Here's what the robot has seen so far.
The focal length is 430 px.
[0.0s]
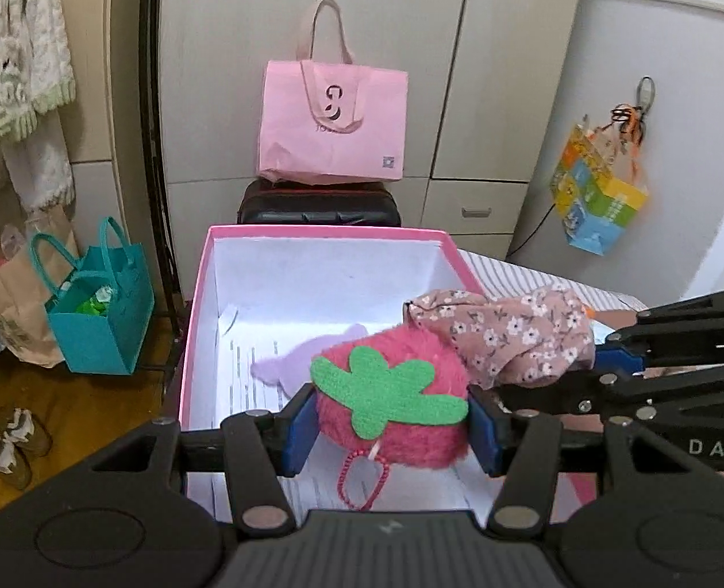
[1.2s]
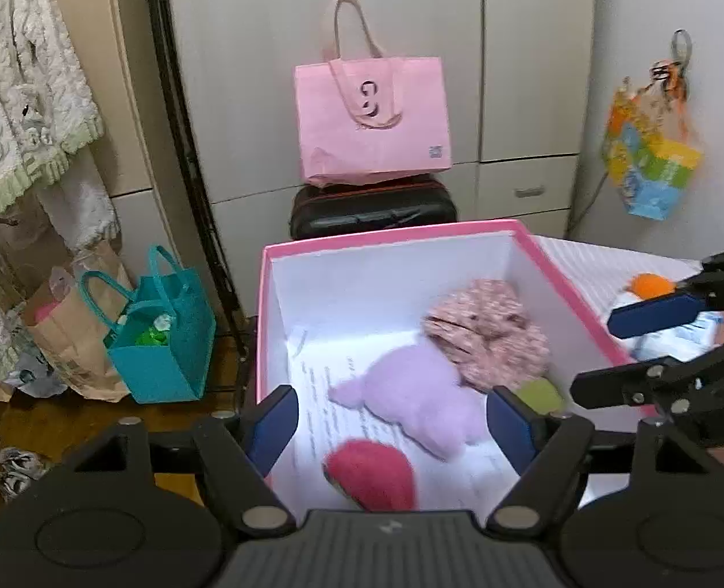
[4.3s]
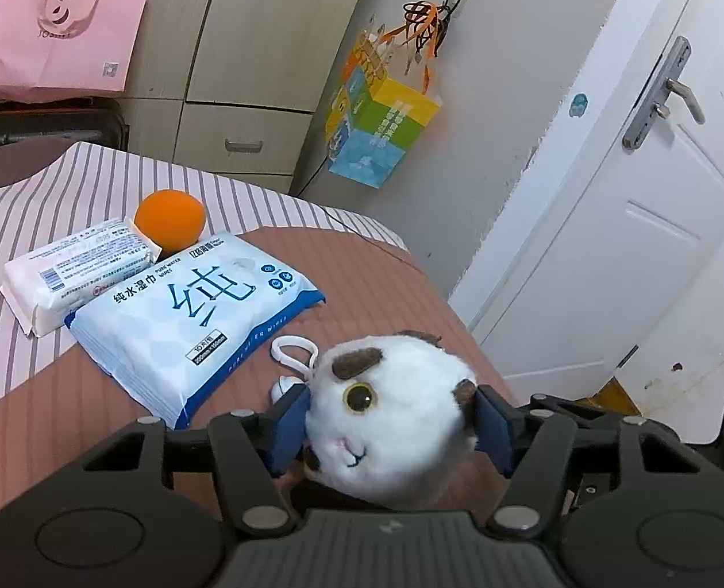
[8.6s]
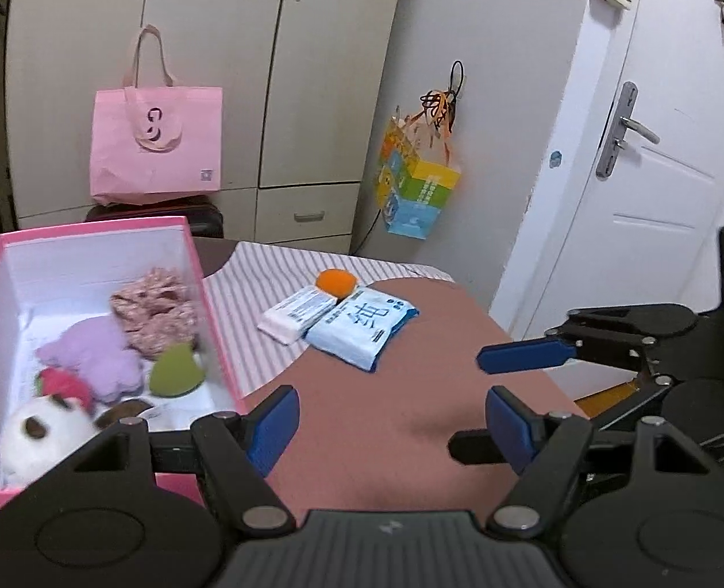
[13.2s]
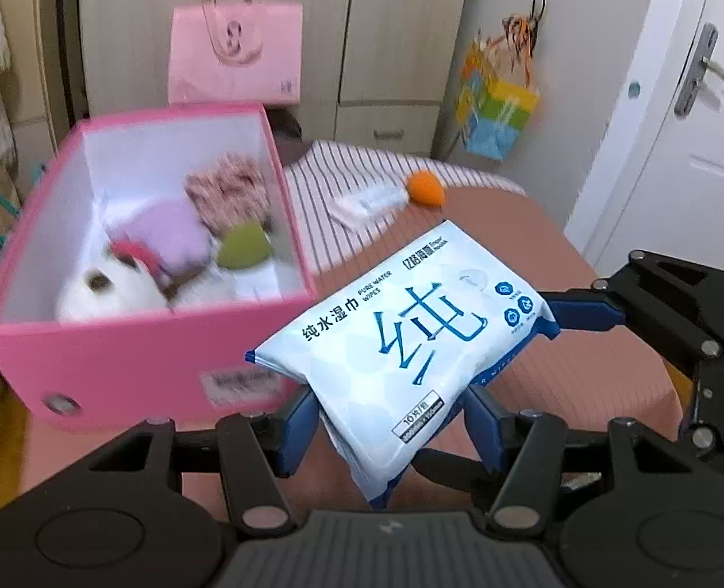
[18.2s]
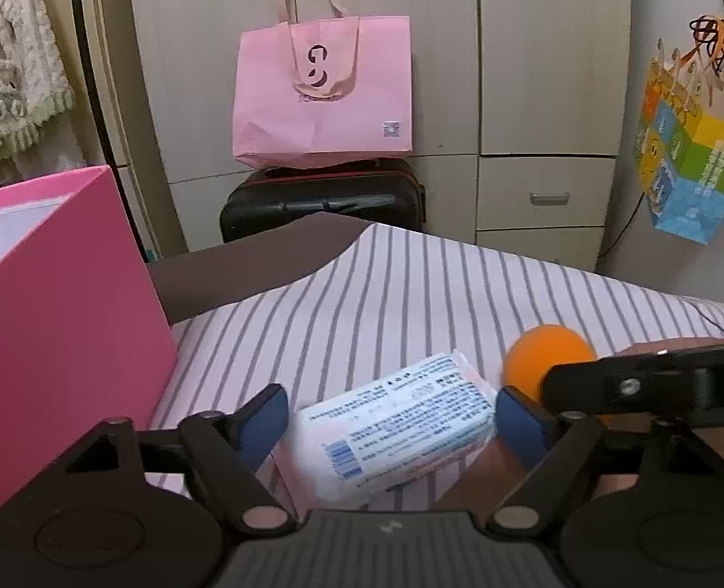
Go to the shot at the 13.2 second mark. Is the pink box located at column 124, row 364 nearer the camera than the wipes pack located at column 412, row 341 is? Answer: No.
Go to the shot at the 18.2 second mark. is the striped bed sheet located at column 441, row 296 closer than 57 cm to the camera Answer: Yes.
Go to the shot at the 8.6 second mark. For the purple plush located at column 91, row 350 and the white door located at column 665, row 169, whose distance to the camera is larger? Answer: The white door.
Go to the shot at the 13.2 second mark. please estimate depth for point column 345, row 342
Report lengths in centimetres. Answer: 16.6 cm.
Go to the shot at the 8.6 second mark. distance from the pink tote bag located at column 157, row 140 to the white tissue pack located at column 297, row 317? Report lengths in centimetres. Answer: 66.9 cm.
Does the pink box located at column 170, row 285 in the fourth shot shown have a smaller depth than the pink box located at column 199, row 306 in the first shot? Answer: No.
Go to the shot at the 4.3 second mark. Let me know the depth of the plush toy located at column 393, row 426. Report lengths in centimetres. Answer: 13.5 cm.
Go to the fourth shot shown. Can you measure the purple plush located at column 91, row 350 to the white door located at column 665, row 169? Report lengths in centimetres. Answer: 119.8 cm.
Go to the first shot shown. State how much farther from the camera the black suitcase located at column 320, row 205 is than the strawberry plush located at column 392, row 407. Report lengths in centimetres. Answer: 76.1 cm.
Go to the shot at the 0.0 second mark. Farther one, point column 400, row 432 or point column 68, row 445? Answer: Point column 68, row 445.
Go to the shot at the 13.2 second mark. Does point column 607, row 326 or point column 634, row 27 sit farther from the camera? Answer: Point column 634, row 27.
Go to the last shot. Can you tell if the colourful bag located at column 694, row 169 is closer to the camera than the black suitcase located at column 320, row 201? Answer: Yes.
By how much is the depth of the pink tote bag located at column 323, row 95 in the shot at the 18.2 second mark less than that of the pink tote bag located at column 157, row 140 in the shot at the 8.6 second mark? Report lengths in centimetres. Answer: 17.4 cm.
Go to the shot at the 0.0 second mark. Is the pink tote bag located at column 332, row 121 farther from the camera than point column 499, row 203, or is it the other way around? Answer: Point column 499, row 203.
